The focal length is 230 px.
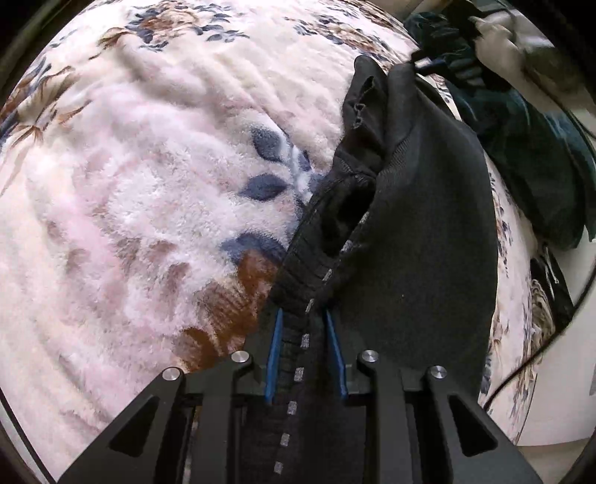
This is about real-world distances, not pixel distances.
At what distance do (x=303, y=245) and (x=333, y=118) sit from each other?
0.110 metres

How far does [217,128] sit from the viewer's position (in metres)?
0.121

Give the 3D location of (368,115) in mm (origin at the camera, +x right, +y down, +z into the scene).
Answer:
(57, -110, 155)

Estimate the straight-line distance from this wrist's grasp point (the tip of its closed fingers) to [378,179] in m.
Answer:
0.096

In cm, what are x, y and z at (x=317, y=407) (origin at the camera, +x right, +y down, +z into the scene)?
(0.9, 7.7, 9.4)

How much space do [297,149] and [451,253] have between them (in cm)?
12.9

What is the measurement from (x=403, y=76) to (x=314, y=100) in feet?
0.389

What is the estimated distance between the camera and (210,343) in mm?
97

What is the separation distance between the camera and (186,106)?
0.113m

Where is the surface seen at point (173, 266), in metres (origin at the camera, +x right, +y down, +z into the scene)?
(-0.057, 0.007, 0.094)

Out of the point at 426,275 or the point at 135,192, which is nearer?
the point at 135,192

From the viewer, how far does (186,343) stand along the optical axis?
9.3 centimetres

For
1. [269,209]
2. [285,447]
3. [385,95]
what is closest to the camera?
[285,447]

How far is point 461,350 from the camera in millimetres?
127

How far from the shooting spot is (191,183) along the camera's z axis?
0.356ft

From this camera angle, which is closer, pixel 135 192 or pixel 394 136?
pixel 135 192

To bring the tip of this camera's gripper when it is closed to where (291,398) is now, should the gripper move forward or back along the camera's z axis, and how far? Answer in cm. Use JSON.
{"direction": "back", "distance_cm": 3.8}

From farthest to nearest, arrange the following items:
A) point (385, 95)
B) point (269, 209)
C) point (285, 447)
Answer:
point (385, 95)
point (269, 209)
point (285, 447)

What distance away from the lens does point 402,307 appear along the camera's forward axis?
5.05 inches

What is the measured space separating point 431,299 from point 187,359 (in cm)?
14.7

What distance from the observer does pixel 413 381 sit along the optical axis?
0.211 feet

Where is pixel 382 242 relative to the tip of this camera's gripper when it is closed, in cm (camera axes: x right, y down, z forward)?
(5.0, -4.0, 0.0)

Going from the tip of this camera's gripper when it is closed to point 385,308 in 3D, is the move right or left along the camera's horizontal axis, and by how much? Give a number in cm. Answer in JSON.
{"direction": "right", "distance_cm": 5.2}

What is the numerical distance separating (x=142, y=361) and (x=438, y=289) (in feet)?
0.586

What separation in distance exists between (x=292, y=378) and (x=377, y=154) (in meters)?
0.153

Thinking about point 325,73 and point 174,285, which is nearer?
point 174,285

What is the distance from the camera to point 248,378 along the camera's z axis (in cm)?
6.9
